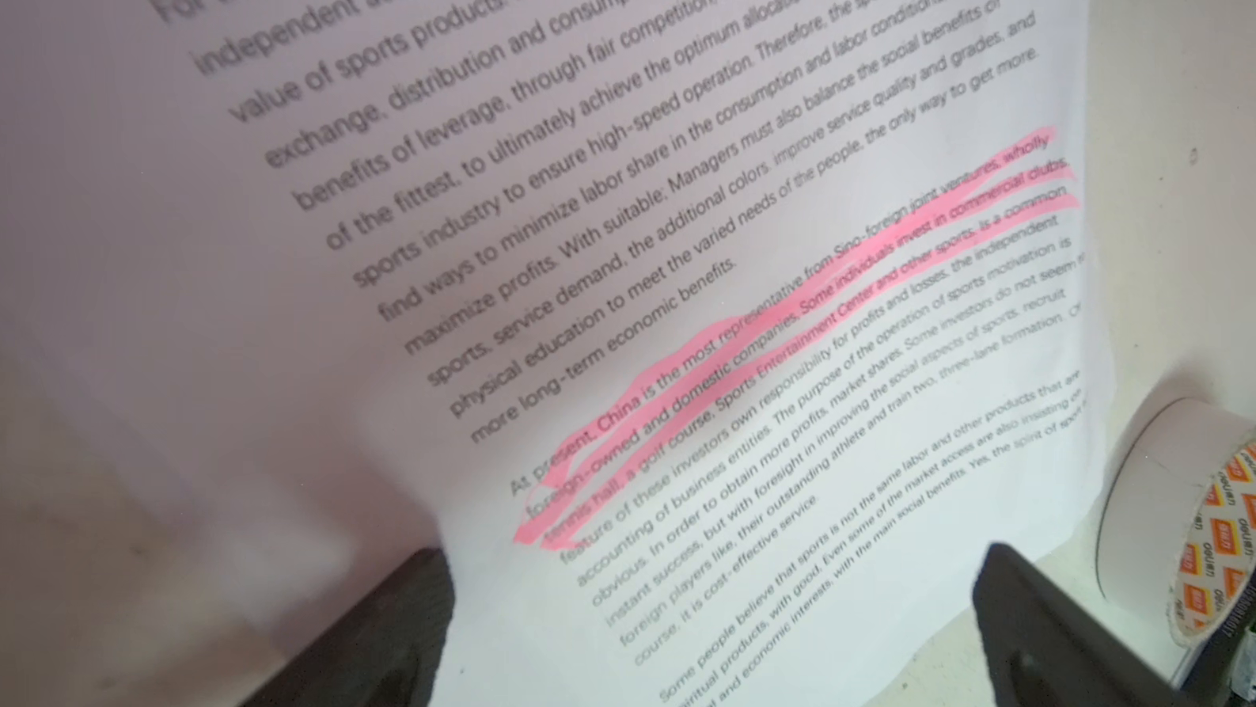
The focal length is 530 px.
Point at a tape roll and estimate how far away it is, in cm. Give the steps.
Pixel: (1197, 482)
Opposite edges: (1148, 619), (1228, 412)
Size in pixels = sqrt((1228 - 1148)^2 + (619 - 412)^2) = 222 px
Real size: about 8.2 cm
Distance = focal length * real size / size in pixels = 530 * 8.2 / 222 = 19.6 cm
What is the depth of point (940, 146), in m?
0.13
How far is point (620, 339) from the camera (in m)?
0.10
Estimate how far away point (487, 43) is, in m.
0.08
